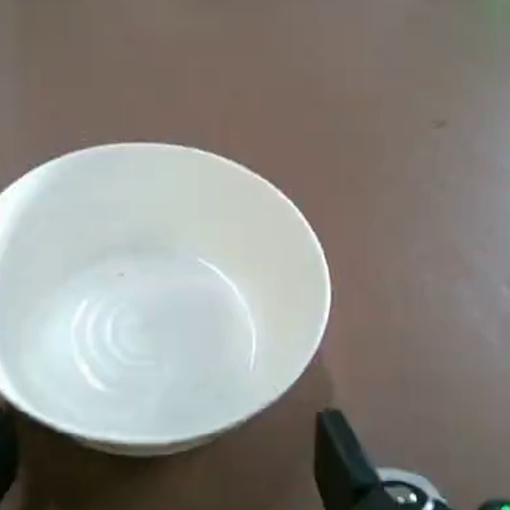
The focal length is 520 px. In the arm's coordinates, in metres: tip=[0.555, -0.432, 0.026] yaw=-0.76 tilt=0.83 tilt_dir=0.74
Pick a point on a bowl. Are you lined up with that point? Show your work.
Bowl: pixel (142, 288)
Where the gripper would land if it went straight down: (167, 427)
Offset right in the image ~ -0.012 m
Offset up in the image ~ 0.053 m
Image right, in the arm's axes = (cos(yaw), sin(yaw)) = (cos(-0.76), sin(-0.76)) = (0.725, -0.689)
Image up, in the arm's axes = (-sin(yaw), cos(yaw)) = (0.689, 0.725)
Move = offset right * image right + offset up * image up = -0.012 * (0.725, -0.689) + 0.053 * (0.689, 0.725) = (0.028, 0.047) m
New position = tip + move = (0.555, -0.432) + (0.028, 0.047) = (0.583, -0.385) m
Distance to move = sqrt(0.028**2 + 0.047**2) = 0.055 m
Lined up (within 0.02 m)? 0.055 >= 0.02, so no
